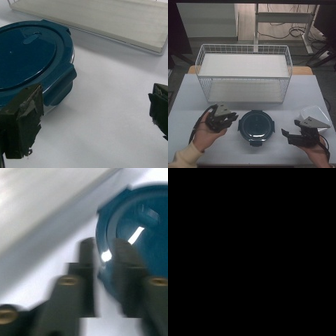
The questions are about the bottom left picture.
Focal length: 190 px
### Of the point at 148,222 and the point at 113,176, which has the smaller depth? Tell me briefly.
It looks like the point at 148,222 is nearer.

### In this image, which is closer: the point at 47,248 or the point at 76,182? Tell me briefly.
The point at 47,248, by the look of it.

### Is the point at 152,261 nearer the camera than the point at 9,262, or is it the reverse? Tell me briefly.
Should be the point at 152,261.

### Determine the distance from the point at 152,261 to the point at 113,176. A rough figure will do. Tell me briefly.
Around 22 cm.

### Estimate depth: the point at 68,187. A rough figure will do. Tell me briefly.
Estimated at 30 cm.

